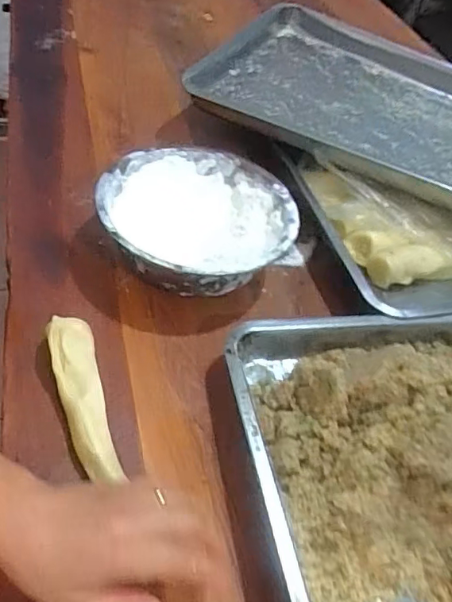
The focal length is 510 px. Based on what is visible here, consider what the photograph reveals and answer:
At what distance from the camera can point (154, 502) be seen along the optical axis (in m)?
0.34

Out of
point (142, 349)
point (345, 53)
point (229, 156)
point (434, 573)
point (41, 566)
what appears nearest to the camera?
point (41, 566)

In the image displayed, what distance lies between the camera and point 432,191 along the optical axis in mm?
688

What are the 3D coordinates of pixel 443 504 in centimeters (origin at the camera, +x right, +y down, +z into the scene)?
(17.2, 16.5, 42.5)

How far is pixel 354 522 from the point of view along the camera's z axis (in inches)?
16.15

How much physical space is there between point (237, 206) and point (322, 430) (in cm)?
32.3

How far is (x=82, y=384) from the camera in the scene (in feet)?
1.51

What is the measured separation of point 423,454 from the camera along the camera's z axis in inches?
16.28

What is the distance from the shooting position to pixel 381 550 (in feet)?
1.36

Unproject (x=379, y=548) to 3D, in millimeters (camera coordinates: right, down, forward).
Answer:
(120, 198, 413)

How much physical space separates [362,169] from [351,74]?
322mm

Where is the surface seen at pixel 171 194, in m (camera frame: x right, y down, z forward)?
(-0.073, -0.137, 0.656)

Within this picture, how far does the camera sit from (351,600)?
15.34 inches

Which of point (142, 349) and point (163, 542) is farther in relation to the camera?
point (142, 349)

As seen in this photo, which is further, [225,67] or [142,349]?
[225,67]

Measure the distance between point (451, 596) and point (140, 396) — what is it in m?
0.30

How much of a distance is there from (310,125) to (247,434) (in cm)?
55.8

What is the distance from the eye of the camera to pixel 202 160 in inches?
26.06

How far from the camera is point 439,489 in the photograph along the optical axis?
423 millimetres

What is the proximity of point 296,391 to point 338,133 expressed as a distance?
488 mm

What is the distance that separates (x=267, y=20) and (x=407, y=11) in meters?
1.20

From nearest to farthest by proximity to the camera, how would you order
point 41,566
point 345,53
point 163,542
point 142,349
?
point 41,566
point 163,542
point 142,349
point 345,53

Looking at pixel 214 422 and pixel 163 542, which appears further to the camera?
pixel 214 422
